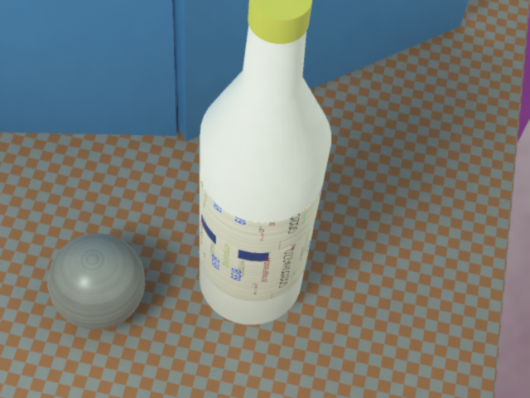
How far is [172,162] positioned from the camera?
2.502 feet

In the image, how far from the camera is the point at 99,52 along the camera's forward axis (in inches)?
26.96

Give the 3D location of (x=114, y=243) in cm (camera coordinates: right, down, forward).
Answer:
(-10.2, 3.0, 65.5)

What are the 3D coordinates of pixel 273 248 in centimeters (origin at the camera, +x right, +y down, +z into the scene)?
(0.5, 3.1, 59.6)

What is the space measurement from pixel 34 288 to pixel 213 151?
0.23m

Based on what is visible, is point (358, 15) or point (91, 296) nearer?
point (91, 296)

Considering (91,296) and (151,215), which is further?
(151,215)

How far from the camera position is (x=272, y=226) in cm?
57.2

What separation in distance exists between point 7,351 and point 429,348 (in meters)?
0.30

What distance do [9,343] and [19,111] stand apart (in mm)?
182

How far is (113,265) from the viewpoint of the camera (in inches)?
25.28

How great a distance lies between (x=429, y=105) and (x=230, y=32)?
0.21 metres

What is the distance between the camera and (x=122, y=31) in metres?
0.67

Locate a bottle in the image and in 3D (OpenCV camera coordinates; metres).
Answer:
(262, 172), at (-0.002, -0.015, 0.529)

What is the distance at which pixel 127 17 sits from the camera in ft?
2.15

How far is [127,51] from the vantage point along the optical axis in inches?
26.95

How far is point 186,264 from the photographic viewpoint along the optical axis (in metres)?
0.72
